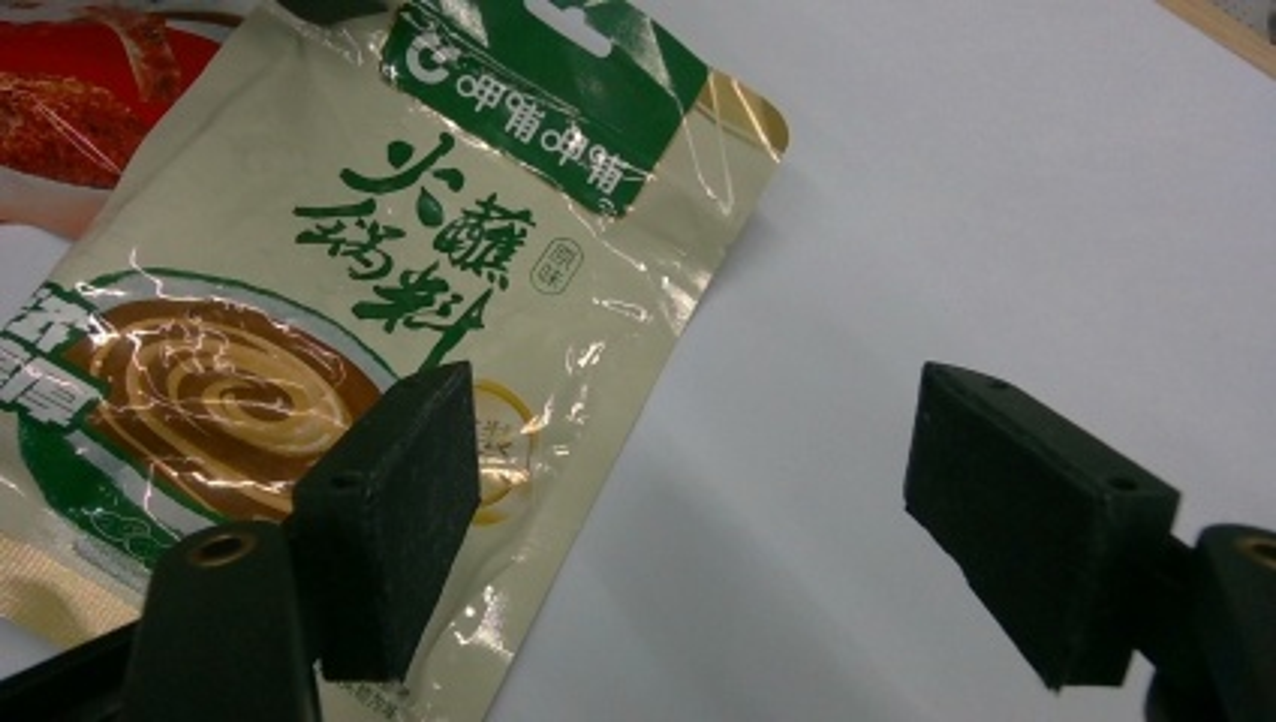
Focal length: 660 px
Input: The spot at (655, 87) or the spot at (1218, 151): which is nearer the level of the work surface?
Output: the spot at (1218, 151)
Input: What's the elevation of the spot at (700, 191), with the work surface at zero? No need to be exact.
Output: about 20 mm
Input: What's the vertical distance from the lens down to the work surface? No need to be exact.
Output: about 139 mm
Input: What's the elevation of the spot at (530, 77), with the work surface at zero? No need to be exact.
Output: about 29 mm
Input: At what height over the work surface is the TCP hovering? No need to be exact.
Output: about 40 mm
